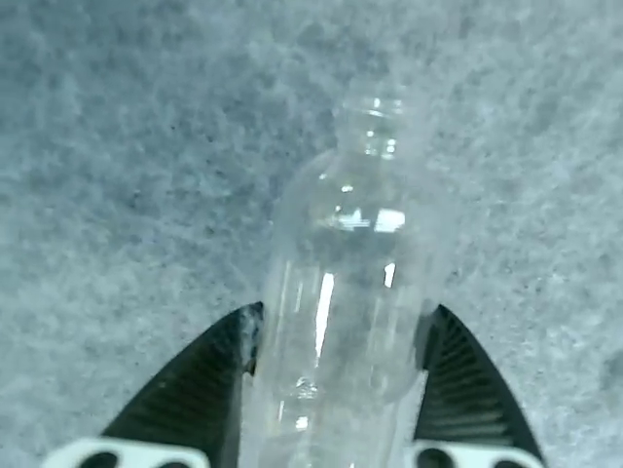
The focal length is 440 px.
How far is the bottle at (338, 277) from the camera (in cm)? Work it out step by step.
True span ≈ 5.0 cm
Endpoints: (269, 267), (439, 292)
Span in pixels = √((439 - 269)² + (292 - 267)²) = 172 px
Distance from the camera = focal length × true span / span in pixels = 440 × 5.0 / 172 = 12.8 cm
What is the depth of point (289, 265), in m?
0.122
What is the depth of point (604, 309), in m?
0.134
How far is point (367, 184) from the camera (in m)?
0.113
